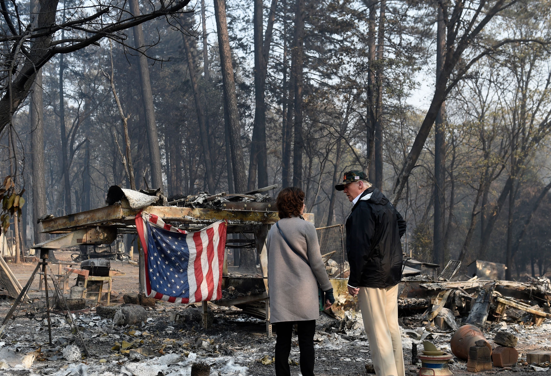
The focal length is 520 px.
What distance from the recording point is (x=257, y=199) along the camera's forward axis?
927 cm

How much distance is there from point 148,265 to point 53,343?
7.03ft

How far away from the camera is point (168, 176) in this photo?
38.5 m

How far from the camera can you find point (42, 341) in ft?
26.9

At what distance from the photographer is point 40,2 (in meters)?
6.18

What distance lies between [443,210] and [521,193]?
1724cm

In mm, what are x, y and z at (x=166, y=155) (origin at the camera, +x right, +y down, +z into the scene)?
(-8124, -2395, 38130)

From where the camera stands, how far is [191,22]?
106ft

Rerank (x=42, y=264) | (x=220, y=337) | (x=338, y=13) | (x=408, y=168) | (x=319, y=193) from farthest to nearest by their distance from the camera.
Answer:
(x=319, y=193) > (x=338, y=13) > (x=408, y=168) > (x=220, y=337) > (x=42, y=264)

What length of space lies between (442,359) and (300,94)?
24.6 m

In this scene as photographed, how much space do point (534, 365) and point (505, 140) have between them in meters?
25.0

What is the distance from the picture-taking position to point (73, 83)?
150 feet

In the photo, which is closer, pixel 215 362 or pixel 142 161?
pixel 215 362

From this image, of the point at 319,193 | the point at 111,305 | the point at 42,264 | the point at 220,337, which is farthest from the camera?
the point at 319,193

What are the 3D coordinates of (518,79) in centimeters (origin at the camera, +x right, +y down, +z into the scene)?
(1143, -512, 2494)

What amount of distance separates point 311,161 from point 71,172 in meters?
39.8

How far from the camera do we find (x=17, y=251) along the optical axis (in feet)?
73.5

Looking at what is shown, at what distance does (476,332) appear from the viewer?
6991 millimetres

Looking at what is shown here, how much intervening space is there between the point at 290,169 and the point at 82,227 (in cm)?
2388

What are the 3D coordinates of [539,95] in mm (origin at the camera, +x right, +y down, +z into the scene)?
(12566, -4416, 25219)

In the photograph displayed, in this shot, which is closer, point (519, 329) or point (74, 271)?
point (519, 329)

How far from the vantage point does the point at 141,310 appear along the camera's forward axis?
33.3 ft

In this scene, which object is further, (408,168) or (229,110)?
(229,110)
